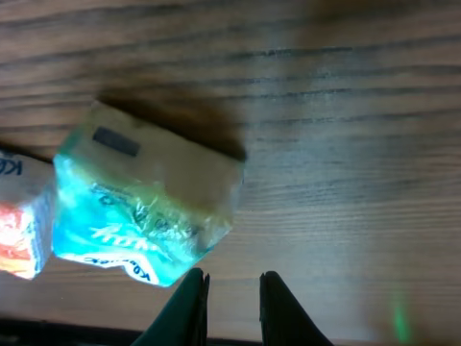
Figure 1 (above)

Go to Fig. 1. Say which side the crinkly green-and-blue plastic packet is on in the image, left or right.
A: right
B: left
B
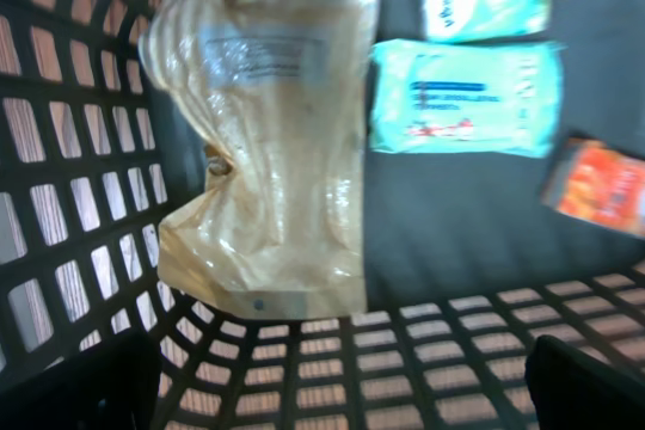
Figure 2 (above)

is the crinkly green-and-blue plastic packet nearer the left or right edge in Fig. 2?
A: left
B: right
B
